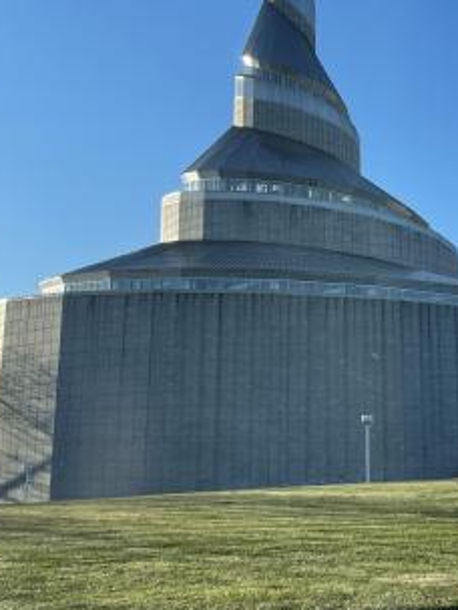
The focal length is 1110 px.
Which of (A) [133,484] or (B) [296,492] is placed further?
(A) [133,484]

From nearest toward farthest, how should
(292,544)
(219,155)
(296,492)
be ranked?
(292,544) < (296,492) < (219,155)

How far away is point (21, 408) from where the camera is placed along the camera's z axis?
62143 millimetres

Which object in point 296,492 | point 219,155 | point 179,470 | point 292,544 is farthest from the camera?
point 219,155

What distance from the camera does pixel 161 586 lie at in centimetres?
1207

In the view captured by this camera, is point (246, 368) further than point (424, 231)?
No

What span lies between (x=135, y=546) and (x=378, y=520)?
5478 mm

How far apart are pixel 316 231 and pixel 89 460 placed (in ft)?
72.2

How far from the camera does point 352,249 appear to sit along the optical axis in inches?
2852

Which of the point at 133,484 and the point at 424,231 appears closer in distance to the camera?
the point at 133,484

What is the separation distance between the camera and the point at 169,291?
6018 cm

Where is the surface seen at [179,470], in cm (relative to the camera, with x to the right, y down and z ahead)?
(-246, 844, 5820)

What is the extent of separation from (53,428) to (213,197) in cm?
2027

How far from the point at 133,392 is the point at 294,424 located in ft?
28.2

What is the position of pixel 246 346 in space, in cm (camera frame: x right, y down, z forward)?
(93, 217, 5932)

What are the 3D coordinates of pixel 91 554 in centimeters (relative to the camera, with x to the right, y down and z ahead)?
(-176, 321, 1486)

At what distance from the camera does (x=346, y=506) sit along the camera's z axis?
23.5m

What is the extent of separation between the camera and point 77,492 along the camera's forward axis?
196 feet

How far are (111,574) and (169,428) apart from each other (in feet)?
151

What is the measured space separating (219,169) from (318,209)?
729cm

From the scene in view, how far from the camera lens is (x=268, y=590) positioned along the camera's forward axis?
11.6m

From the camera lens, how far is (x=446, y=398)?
200 ft

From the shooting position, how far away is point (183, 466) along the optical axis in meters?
58.3
